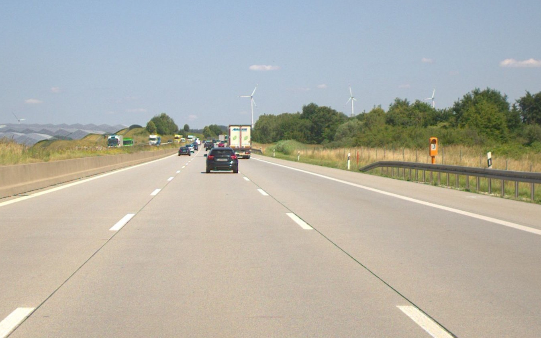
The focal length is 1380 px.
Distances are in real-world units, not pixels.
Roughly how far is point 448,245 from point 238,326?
9565 mm

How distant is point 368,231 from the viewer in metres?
24.1

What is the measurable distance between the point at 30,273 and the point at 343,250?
17.1 feet

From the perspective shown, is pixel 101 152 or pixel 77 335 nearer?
pixel 77 335

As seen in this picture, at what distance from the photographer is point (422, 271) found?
53.9 ft

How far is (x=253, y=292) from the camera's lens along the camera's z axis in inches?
551

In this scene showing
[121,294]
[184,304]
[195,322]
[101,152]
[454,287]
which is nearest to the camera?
[195,322]

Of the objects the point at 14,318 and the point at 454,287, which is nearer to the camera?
the point at 14,318

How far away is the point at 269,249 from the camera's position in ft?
64.8

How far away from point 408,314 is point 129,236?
10.3 metres

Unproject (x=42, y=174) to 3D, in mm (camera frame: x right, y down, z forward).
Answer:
(-7685, 174, 46253)

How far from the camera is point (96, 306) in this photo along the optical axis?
12.7m

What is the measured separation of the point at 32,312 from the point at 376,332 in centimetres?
321

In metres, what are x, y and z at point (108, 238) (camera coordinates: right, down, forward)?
(-2.57, 1.09, 21.78)

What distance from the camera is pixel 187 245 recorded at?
2013 cm

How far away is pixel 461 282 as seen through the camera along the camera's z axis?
1521 centimetres

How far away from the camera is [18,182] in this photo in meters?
40.5

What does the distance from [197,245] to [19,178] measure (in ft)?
71.5

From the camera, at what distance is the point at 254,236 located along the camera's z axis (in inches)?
881

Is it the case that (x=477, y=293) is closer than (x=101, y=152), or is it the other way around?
(x=477, y=293)

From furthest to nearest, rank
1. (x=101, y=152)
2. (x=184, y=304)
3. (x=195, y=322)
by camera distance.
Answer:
(x=101, y=152) > (x=184, y=304) > (x=195, y=322)

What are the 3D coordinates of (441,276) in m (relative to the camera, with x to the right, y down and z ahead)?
(1.95, 1.22, 15.82)

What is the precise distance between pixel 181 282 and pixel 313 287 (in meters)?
1.45
